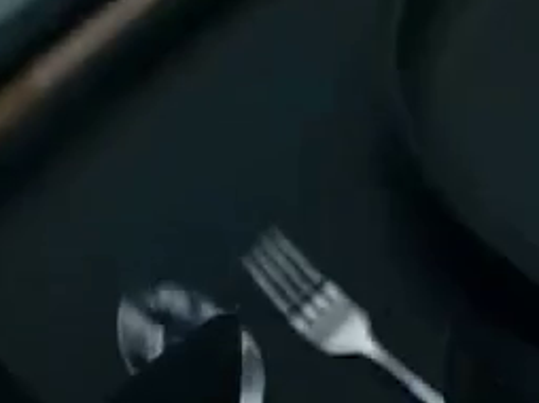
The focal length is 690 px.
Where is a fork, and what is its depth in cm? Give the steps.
Pixel: (313, 302)
Opposite edges: (331, 353), (366, 316)
Size in the image = sqrt((366 - 331)^2 + (353 - 316)^2) = 51 px
True size ≈ 1.9 cm
Distance from the camera = focal length * true size / size in the image = 690 * 1.9 / 51 = 25.7 cm
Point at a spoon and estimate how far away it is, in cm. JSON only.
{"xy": [166, 312], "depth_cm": 26.7}
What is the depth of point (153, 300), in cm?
27.0
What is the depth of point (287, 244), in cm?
27.6
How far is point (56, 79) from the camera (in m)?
0.320
